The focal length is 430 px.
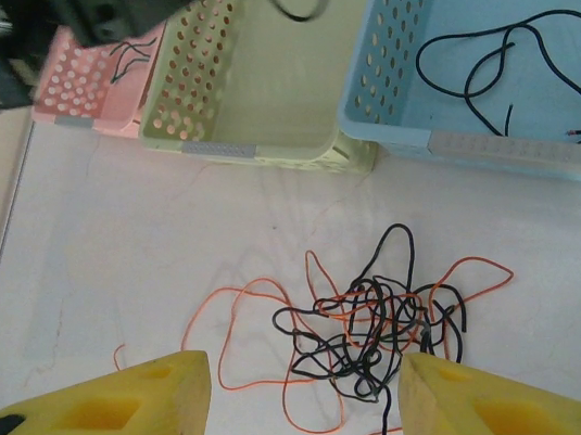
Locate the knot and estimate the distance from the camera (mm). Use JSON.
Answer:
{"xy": [371, 327], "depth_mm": 313}

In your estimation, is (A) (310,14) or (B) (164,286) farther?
(B) (164,286)

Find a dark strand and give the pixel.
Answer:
(133,50)

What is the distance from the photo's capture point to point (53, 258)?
0.58 m

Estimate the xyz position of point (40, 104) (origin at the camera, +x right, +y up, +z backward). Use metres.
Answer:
(-0.301, 0.136, -0.517)

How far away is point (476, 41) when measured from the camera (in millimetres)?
315

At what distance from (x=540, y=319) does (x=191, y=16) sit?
392mm

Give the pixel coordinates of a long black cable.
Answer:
(506, 47)

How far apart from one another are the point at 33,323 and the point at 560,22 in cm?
66.7

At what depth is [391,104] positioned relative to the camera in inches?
12.59

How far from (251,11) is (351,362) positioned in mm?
368

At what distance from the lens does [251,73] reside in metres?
0.44

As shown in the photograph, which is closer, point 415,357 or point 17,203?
point 415,357

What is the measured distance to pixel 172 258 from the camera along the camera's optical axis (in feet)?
1.49

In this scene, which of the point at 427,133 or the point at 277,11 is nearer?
the point at 427,133

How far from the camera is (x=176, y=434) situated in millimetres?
73

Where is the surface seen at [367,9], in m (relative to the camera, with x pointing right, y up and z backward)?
(0.051, 0.137, -0.278)

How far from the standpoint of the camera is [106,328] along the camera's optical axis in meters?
0.49

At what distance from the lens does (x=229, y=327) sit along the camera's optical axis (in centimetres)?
39.3
